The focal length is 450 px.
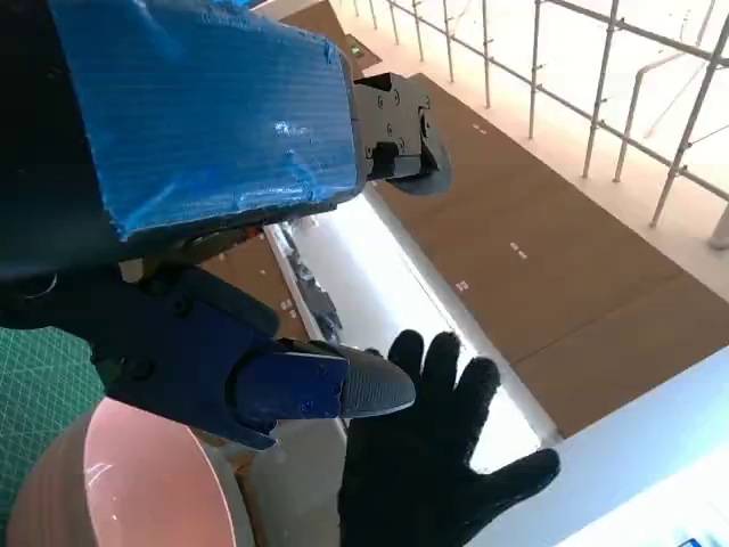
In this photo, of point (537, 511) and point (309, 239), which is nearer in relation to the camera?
point (537, 511)

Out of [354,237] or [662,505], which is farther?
[354,237]

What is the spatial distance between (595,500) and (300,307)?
1.464 m

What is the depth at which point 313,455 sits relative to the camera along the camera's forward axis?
170.6 cm

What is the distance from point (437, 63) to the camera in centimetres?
366.7

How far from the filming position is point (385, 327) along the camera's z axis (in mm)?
2184

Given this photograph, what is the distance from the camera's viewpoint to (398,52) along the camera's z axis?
12.926 ft

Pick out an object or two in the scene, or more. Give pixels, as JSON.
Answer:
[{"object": "bowl", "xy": [125, 483]}]

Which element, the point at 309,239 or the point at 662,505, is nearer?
the point at 662,505

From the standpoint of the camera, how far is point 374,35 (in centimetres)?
419.7

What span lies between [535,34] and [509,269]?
5.599ft

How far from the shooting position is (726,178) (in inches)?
87.79

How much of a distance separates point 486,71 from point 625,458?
3.010 metres

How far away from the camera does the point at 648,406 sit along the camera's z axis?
0.992 meters

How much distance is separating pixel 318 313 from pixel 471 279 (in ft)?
2.460

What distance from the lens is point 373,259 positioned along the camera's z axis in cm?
246.1

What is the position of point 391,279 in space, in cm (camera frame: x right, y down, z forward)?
(14.7, 1.8, 234.4)

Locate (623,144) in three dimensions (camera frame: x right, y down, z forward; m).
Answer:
(1.510, -0.767, 2.567)
